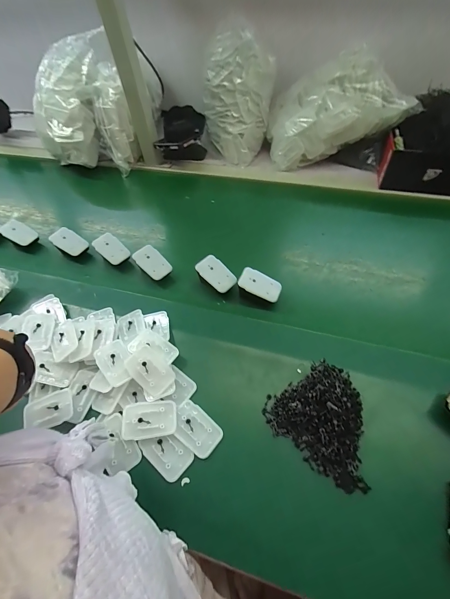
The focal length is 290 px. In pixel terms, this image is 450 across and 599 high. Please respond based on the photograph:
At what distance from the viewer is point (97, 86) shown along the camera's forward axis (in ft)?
1.996

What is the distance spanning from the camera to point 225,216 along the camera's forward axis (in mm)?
699

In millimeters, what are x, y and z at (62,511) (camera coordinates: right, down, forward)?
(-108, 141, 190)

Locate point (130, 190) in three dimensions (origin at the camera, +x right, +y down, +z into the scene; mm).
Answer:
(-247, -285, 749)

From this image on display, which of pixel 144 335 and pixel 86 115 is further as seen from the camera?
pixel 86 115

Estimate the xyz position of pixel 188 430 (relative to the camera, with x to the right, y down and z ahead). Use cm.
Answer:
(-4.7, 17.0, 37.1)

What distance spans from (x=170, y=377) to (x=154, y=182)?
0.543 metres

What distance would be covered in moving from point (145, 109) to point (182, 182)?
175 millimetres

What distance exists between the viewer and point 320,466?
33.8 centimetres

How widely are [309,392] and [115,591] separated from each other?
0.933 feet

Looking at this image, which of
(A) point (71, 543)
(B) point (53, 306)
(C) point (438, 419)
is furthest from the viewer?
(B) point (53, 306)

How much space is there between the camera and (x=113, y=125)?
655 mm

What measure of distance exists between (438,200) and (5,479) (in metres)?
0.756

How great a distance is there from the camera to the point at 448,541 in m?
0.298

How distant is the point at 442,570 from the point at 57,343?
53.9cm

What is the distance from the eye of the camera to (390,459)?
352 mm

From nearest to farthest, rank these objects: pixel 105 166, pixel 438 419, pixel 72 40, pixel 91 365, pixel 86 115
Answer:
1. pixel 438 419
2. pixel 91 365
3. pixel 72 40
4. pixel 86 115
5. pixel 105 166

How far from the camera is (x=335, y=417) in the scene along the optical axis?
356mm

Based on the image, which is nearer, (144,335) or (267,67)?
(144,335)

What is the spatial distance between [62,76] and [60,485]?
76.0 cm

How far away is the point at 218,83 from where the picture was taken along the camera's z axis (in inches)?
23.62

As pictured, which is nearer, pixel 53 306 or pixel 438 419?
pixel 438 419

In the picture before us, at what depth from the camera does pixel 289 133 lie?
633 millimetres
